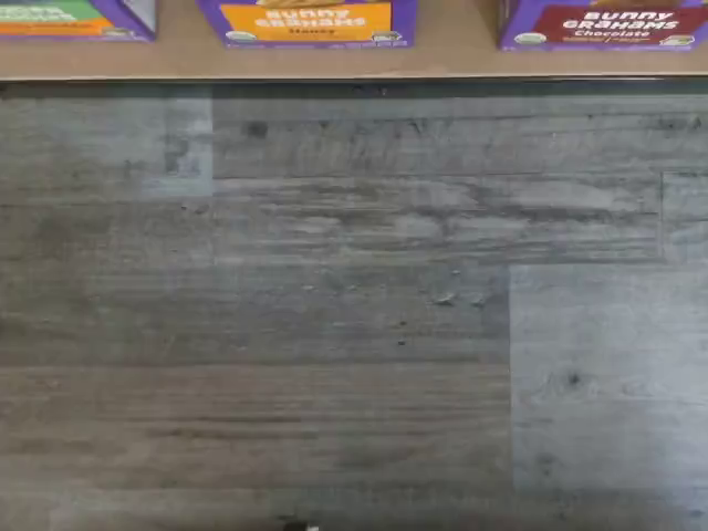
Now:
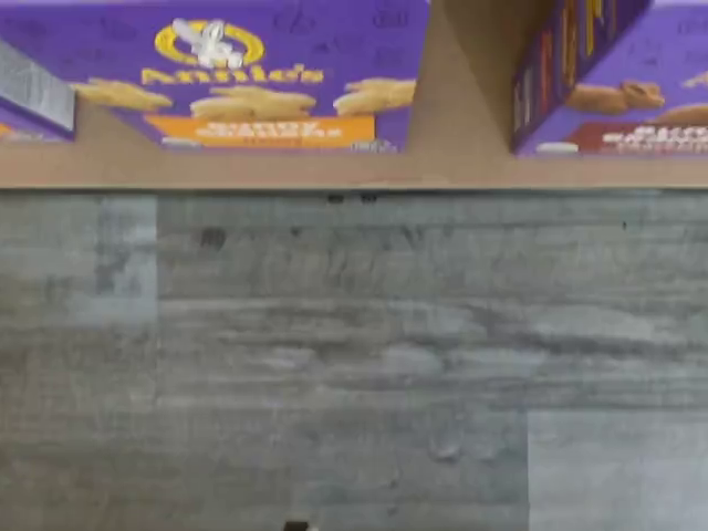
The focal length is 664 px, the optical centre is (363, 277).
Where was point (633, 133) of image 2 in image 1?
[584, 19]
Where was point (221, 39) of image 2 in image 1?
out of view
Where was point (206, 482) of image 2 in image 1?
[254, 324]
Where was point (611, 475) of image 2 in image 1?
[576, 316]
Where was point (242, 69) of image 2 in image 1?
out of view
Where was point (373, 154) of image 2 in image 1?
[388, 47]
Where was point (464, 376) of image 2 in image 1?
[459, 239]
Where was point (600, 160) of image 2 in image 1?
[565, 52]
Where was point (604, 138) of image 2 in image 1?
[564, 25]
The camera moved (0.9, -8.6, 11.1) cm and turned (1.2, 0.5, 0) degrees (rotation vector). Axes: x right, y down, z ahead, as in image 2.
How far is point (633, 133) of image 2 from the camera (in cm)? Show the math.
In image 1: (584, 19)
Lens distortion: small
Corrected for the turn = (584, 19) rotated by (-1.2, -0.5, 0) degrees = (576, 36)
Shift in y = 36 - 133 = -97 px
Pixels from centre = 36 - 277 = -241 px
Depth = (focal length * move down - pixels from centre * move ahead) / shift = (664 * (-8.6) - (-241) * 11.1) / (-97) = (-5710.4 - (-2675.1)) / (-97) = -3035.3 / (-97) = 31.3 cm
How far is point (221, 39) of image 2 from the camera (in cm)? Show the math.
In image 1: out of view, so can't triangulate
Estimated depth ~ 20.9 cm
